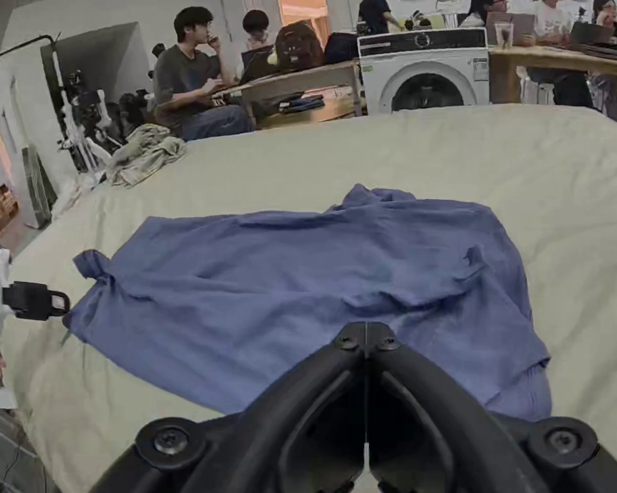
Between the point at 185,408 and the point at 576,206, the lens is nearest to the point at 185,408.
Between the point at 465,181 and the point at 205,386, the lens is nearest to the point at 205,386.
Between the point at 552,108 and the point at 232,394, the lens is nearest to the point at 232,394.
From the point at 389,71 to the point at 552,108 it is 28.3 inches.
The point at 389,71 appears at a camera distance of 41.2 inches.
The segment joining the point at 185,408 and the point at 232,394 has a length of 2.2 inches.
Going straight from the point at 576,206 to the point at 465,181 covers 7.4 inches.
